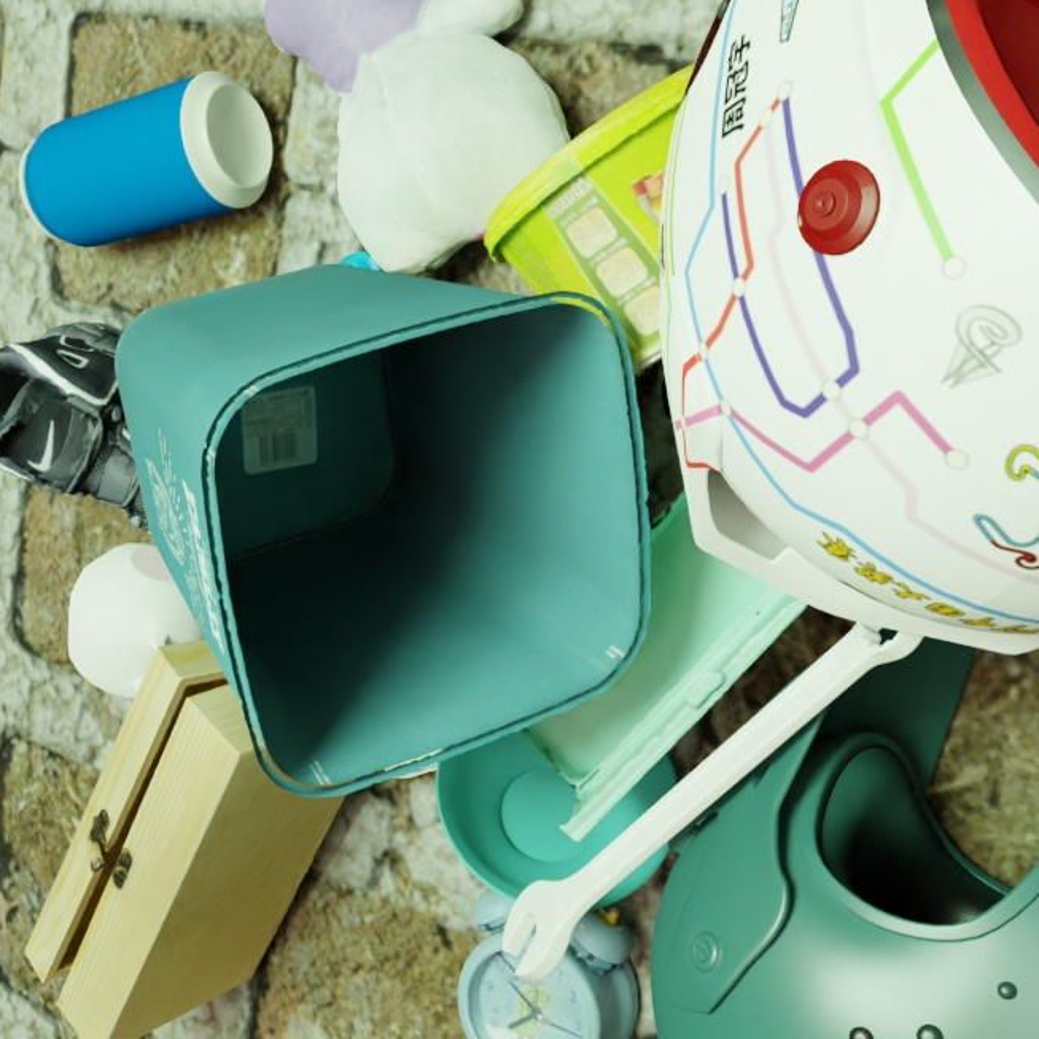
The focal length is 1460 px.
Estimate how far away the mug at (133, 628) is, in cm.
87.7
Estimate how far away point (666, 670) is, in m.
0.643
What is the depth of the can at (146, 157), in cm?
87.3
